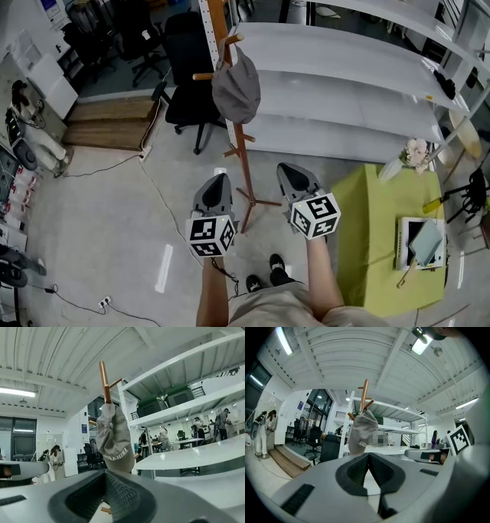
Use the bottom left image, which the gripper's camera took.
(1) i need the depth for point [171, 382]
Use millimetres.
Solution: 1024
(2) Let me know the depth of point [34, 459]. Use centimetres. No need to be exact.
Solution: 203
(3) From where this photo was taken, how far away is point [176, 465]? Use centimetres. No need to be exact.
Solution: 60
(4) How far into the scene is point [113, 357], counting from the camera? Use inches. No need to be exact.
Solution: 60
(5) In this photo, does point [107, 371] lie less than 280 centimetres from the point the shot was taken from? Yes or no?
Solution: yes
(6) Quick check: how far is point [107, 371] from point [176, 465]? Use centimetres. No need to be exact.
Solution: 213
